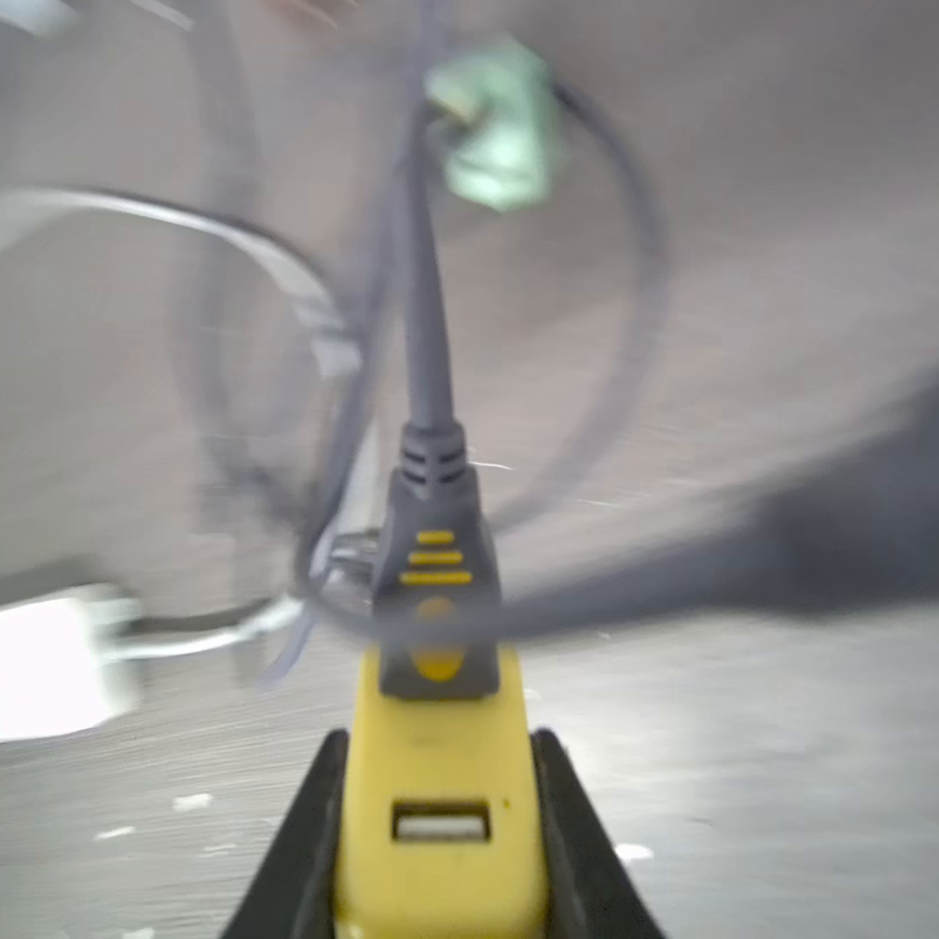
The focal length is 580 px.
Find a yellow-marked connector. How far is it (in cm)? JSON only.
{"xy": [443, 872], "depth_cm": 6.3}
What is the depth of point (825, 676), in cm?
21.4
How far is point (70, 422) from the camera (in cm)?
33.5
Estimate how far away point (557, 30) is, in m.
0.229
